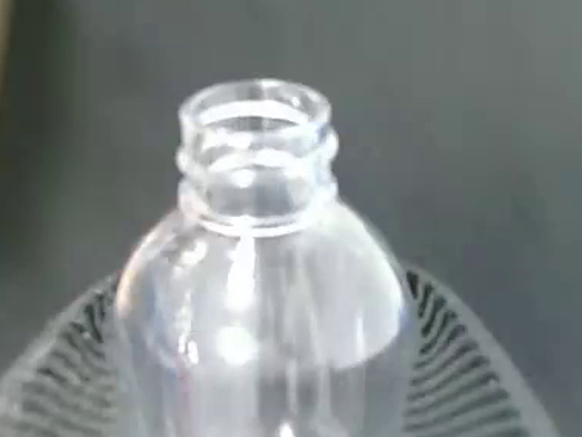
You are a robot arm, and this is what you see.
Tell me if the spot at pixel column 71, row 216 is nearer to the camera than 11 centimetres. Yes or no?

No

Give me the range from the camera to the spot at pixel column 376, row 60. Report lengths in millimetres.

314 millimetres

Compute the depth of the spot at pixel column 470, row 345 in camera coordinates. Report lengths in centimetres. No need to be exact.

10 centimetres

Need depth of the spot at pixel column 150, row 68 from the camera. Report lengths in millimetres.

284 millimetres

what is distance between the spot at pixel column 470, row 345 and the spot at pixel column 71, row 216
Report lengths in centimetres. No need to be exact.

20 centimetres

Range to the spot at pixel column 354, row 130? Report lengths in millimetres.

304 millimetres

